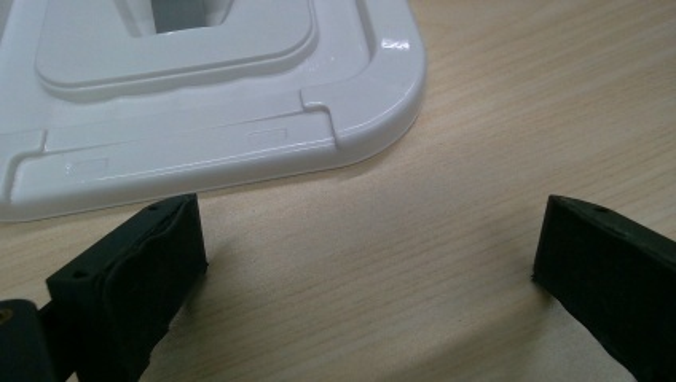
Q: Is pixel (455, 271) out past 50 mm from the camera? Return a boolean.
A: true
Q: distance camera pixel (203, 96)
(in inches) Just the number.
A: 4.7
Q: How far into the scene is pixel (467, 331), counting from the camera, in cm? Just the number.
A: 9.2
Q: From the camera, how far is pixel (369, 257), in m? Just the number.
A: 0.101
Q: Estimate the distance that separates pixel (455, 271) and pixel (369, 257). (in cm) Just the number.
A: 2.5
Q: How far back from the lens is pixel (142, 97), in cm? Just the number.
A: 11.8
